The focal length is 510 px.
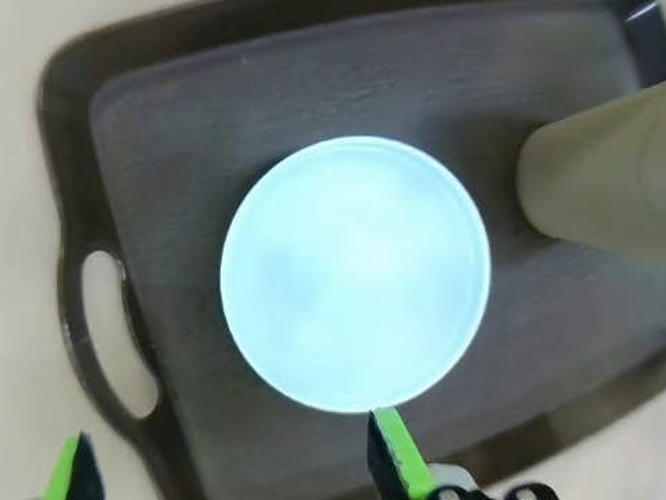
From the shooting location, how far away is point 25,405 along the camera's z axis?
232 mm

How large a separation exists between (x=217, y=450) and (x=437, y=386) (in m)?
0.127

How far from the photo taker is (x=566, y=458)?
30.8 centimetres

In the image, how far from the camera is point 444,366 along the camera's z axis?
215 mm

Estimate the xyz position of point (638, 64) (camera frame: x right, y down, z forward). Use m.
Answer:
(0.218, -0.128, 0.296)

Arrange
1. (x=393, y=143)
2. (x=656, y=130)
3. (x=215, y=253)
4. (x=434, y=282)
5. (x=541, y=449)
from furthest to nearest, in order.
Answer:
(x=541, y=449)
(x=215, y=253)
(x=434, y=282)
(x=393, y=143)
(x=656, y=130)

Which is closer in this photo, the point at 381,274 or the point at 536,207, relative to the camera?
the point at 381,274

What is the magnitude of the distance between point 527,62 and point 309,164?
0.167m

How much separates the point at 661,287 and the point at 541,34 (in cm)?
19.2

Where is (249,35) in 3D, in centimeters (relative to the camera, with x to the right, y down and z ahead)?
(-4.1, -10.9, 24.0)

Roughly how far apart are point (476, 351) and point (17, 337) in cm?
25.5

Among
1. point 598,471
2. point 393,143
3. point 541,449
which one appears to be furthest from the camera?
point 598,471

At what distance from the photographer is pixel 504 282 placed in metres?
0.281

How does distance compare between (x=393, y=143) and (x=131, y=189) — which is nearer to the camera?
(x=393, y=143)

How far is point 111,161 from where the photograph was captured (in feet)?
0.761

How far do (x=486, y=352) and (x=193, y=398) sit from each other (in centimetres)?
16.6

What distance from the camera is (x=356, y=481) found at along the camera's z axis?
270 mm

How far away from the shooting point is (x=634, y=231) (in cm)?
18.7

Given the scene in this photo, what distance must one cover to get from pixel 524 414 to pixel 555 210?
0.130m

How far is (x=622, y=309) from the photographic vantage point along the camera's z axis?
30.3cm

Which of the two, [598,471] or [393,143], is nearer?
[393,143]

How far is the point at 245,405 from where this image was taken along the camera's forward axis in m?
0.254

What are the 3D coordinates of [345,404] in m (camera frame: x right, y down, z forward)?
(0.006, 0.065, 0.208)
